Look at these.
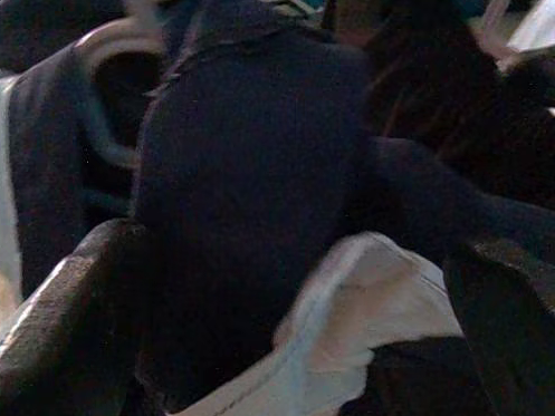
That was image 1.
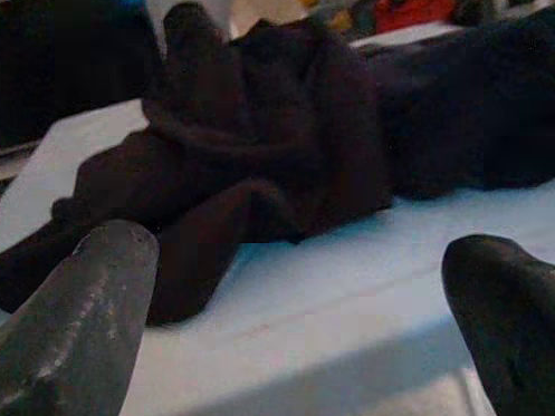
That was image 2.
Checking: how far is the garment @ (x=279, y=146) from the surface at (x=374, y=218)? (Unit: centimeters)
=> Straight-line distance, the garment @ (x=279, y=146) to the surface at (x=374, y=218): 6.7 centimetres.
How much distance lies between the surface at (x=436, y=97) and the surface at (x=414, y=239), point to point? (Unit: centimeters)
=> Measured point to point, the surface at (x=436, y=97) and the surface at (x=414, y=239) are 8.7 centimetres apart.
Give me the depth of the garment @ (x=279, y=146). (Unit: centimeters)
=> The photo places the garment @ (x=279, y=146) at a depth of 26.2 centimetres.
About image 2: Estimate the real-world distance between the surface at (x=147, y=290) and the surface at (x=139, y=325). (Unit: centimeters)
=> The distance of the surface at (x=147, y=290) from the surface at (x=139, y=325) is about 0.8 centimetres.
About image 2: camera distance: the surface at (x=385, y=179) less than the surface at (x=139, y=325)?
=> No
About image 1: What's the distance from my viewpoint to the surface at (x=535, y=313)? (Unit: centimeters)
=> The camera sees the surface at (x=535, y=313) at a depth of 7.1 centimetres.
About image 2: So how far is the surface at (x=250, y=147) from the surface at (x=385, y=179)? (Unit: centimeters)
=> A straight line from the surface at (x=250, y=147) to the surface at (x=385, y=179) would be 7.8 centimetres long.
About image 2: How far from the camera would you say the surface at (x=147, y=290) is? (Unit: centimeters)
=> From where the picture was taken, the surface at (x=147, y=290) is about 9.0 centimetres away.
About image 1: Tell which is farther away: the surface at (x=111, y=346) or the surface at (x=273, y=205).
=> Between the surface at (x=111, y=346) and the surface at (x=273, y=205), the more distant from the lens is the surface at (x=273, y=205).
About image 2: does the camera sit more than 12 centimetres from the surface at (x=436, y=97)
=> Yes
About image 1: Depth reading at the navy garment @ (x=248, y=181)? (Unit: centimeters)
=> The estimated depth of the navy garment @ (x=248, y=181) from the camera is 10.1 centimetres.
